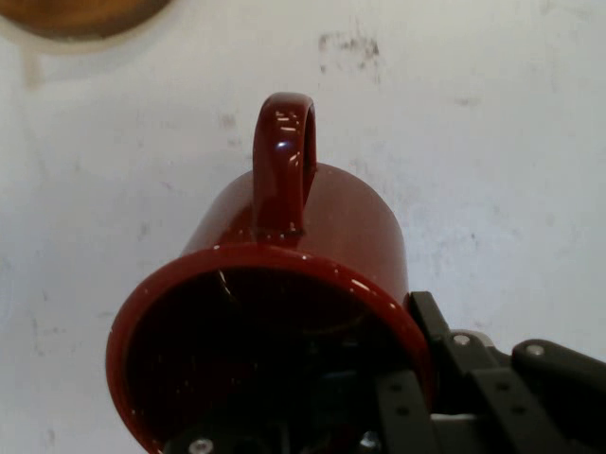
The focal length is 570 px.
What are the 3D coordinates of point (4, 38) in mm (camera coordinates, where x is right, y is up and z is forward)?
(-177, 112, 342)

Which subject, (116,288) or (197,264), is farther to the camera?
(116,288)

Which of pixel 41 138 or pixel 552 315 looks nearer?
pixel 552 315

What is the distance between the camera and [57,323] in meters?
0.298

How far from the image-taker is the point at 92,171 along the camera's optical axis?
12.48 inches

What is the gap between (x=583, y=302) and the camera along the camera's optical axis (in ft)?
0.913

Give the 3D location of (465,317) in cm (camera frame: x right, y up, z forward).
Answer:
(7.9, -4.5, 28.1)

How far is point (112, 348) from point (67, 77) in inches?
9.19

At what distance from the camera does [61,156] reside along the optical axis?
321mm

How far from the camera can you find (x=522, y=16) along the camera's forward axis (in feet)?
1.044

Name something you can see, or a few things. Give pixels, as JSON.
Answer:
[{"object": "red mug", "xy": [284, 285]}]

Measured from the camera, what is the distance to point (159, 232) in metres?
0.305

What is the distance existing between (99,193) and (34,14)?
10.7 cm

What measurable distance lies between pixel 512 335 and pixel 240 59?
20.6 cm

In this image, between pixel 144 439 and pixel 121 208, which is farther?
pixel 121 208

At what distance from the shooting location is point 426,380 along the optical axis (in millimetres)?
140

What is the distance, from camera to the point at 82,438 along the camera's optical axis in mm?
283

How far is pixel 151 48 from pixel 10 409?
20.8 cm
